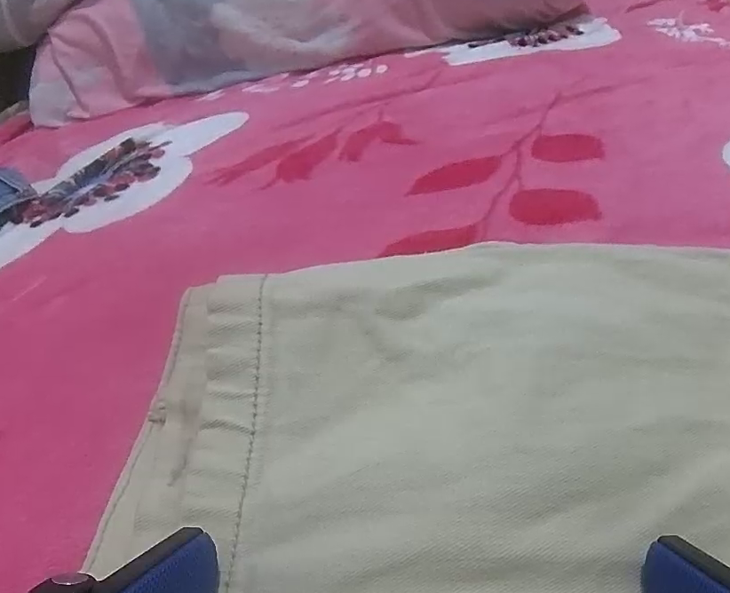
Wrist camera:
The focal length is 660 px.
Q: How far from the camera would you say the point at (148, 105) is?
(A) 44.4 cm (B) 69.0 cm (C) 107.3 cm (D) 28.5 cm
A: B
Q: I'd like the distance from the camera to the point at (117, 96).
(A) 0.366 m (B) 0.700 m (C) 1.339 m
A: B
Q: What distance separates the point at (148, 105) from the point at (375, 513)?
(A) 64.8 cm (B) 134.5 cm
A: A
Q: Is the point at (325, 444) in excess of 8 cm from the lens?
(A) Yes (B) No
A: A
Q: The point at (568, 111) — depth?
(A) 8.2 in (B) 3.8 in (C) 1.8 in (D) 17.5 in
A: D
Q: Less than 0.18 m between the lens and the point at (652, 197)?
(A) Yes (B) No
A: B
